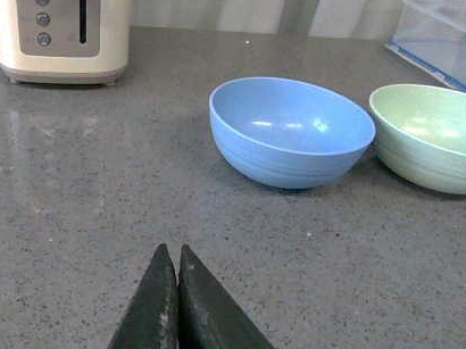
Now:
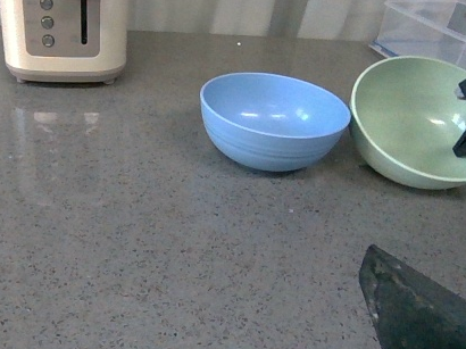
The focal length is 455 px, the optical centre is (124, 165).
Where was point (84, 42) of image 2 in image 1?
[83, 41]
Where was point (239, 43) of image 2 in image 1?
[247, 42]
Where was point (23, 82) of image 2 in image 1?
[17, 83]
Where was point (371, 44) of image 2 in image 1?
[387, 44]
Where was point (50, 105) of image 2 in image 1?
[45, 108]
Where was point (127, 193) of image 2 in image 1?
[128, 213]
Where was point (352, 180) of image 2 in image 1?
[374, 198]
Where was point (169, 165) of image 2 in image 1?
[174, 179]
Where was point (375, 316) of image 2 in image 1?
on the gripper
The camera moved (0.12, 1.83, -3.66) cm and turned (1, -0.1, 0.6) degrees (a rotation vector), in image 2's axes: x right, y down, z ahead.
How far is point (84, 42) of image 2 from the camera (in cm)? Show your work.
Match in image 1: (83, 41)
Lens distortion: small
Corrected for the turn = (83, 41) rotated by (-1, 0.1, -0.6) degrees = (83, 50)
Disparity in y = 50 − 42 = 8 px, too small to triangulate
Depth by eye ≈ 51.9 cm
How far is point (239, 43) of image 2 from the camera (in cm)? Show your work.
Match in image 1: (247, 42)
Lens distortion: small
Corrected for the turn = (247, 42) rotated by (-1, 0.1, -0.6) degrees = (246, 49)
Disparity in x = 246 − 239 = 7 px, too small to triangulate
Depth by eye ≈ 74.4 cm
